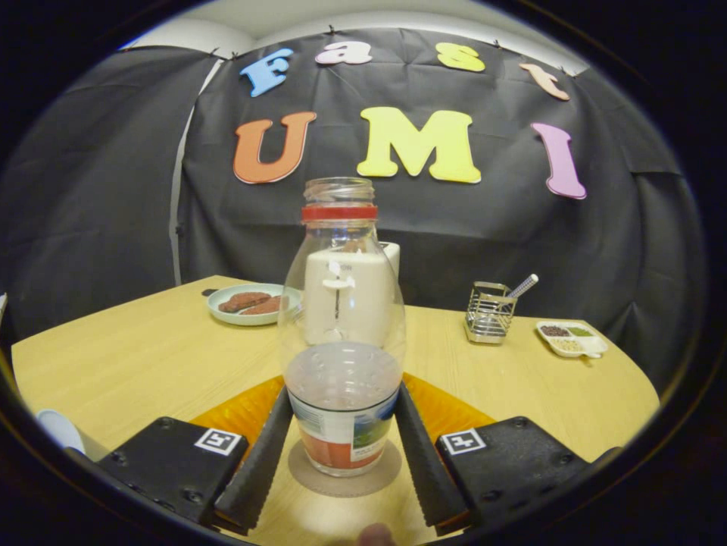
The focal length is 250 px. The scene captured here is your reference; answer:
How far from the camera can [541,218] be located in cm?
52.6

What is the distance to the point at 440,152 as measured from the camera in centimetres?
57.6

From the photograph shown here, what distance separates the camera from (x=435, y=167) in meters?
0.584

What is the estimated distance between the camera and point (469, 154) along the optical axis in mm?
558

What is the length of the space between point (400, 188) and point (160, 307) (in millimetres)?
678

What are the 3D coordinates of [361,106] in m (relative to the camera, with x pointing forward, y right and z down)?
(0.611, 0.009, -0.599)

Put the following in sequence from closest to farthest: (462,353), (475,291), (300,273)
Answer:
1. (300,273)
2. (462,353)
3. (475,291)

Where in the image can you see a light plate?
(229, 312)

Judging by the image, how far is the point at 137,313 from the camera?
0.367 metres

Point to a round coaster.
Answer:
(344, 485)

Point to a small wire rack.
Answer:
(489, 312)

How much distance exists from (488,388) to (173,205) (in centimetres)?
121.2

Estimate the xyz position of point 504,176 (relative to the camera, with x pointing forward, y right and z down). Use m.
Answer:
(0.538, 0.382, -0.296)

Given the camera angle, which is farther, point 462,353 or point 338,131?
point 338,131

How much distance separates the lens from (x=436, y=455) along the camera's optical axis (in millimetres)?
61

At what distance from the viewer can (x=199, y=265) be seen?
0.834 m

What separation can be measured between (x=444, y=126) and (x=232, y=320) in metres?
0.759

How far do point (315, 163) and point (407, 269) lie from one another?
44.2 cm

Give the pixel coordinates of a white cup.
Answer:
[60,432]

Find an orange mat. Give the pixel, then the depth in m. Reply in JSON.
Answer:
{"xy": [237, 413], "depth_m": 0.084}

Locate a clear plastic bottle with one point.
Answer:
(341, 334)

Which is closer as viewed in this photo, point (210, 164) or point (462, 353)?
point (462, 353)

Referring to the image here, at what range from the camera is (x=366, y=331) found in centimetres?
9.5
